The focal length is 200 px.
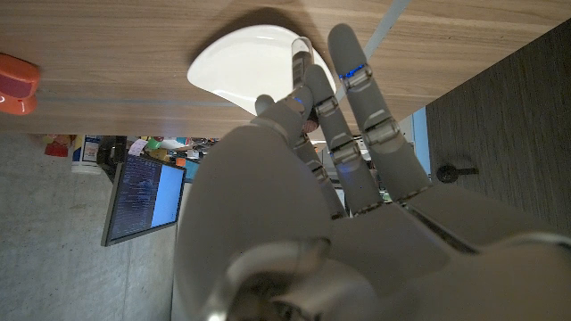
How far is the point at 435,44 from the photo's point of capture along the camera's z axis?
0.283 m

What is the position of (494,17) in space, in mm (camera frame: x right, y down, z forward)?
(253, -171, 240)

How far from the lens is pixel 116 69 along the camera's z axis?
344mm

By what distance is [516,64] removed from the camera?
917 mm

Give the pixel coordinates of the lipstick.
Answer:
(309, 127)

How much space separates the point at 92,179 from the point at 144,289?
1.048 metres

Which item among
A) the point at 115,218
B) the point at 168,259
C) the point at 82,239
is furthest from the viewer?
the point at 168,259

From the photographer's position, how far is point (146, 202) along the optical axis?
40.38 inches

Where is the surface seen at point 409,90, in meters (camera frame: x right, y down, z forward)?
(0.250, -0.149, 0.401)

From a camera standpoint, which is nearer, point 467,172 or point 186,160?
point 467,172

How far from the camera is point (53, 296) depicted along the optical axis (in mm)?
1017

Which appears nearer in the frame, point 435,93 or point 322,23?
point 322,23

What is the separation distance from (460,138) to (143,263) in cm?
242.5

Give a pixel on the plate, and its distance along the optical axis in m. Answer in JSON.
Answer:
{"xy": [250, 61], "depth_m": 0.299}

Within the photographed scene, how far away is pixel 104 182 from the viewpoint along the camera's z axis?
51.62 inches

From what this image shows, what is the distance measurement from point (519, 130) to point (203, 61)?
1.314 meters

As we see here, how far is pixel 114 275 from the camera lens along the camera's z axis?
1.402 m

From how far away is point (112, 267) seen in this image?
1386 millimetres

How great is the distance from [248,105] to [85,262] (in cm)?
149.0
